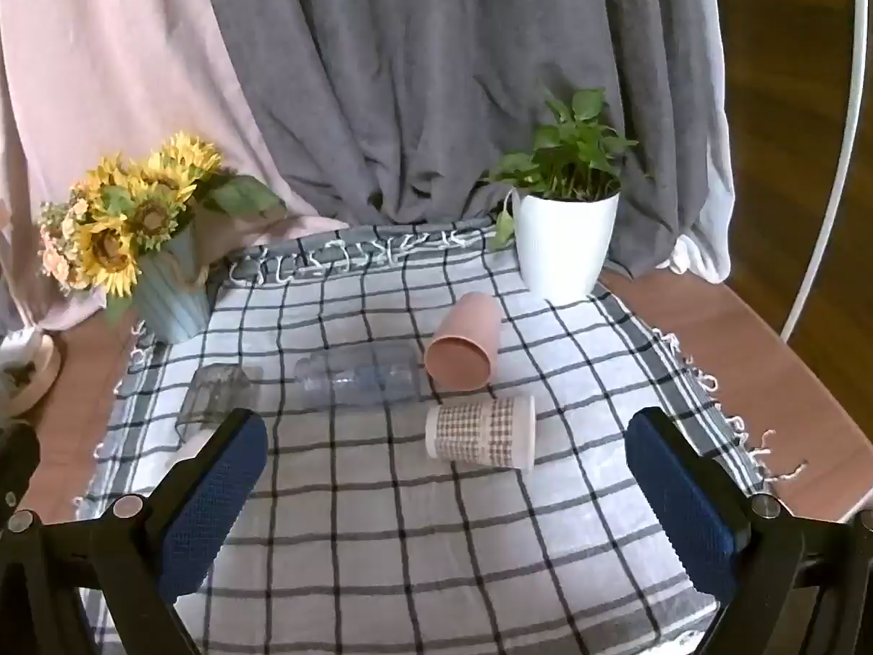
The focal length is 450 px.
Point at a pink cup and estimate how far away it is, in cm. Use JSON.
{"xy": [461, 353], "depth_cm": 47.5}
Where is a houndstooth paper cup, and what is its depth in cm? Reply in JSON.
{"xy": [477, 432], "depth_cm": 35.9}
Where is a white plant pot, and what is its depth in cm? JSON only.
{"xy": [562, 239], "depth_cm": 52.1}
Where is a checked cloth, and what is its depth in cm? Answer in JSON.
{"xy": [376, 579], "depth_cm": 29.7}
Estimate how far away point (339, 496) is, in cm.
36.5
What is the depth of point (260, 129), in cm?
62.2
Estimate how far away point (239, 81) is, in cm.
57.0
